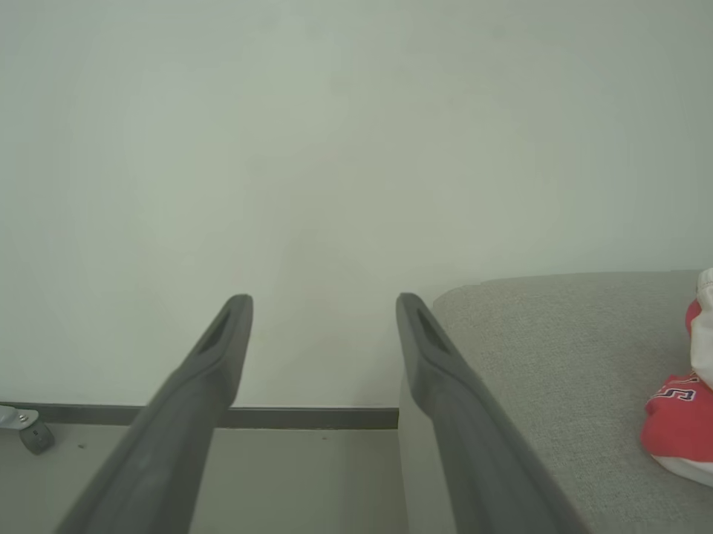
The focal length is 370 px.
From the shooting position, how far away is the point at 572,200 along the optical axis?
461 mm

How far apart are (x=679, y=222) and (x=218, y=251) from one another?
601 millimetres

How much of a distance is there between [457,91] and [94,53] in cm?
41.6

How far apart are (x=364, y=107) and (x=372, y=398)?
448 millimetres

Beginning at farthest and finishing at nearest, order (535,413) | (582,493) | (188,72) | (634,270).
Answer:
(634,270) > (188,72) > (535,413) > (582,493)

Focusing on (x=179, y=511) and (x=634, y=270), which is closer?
(x=179, y=511)

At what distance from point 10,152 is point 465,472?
0.656 m

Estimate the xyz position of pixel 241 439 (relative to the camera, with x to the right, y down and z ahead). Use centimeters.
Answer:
(-20.9, 31.5, 63.2)

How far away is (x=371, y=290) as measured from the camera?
527 mm

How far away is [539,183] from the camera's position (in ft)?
1.492

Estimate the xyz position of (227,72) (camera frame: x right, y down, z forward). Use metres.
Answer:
(-0.145, -0.220, 0.419)

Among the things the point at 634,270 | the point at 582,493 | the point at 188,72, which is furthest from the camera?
the point at 634,270

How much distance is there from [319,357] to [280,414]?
0.152 metres

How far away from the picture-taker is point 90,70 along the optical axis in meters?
0.421

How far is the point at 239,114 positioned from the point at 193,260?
0.697 ft

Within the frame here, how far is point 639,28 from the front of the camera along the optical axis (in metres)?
0.386

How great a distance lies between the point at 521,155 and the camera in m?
0.443

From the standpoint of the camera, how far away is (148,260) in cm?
52.1

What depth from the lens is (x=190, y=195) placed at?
1.572ft

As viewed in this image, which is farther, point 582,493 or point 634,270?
point 634,270

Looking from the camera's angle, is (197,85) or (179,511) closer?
(179,511)

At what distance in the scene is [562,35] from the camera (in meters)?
0.393

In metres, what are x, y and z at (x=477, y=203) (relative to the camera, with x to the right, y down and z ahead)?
(0.151, -0.078, 0.468)
